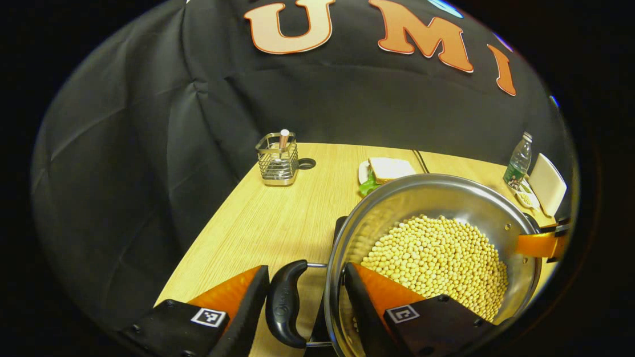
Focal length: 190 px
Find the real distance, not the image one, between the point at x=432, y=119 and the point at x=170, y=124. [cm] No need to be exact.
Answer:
They're about 84 cm apart.
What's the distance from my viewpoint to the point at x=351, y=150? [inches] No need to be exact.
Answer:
22 in from the camera.
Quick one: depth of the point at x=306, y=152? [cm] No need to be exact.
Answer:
Estimated at 56 cm.
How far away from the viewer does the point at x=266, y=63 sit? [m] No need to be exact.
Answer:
Estimated at 0.44 m.
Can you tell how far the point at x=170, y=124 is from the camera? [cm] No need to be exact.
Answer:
It's 42 cm away.
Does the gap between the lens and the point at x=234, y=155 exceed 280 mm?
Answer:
Yes.
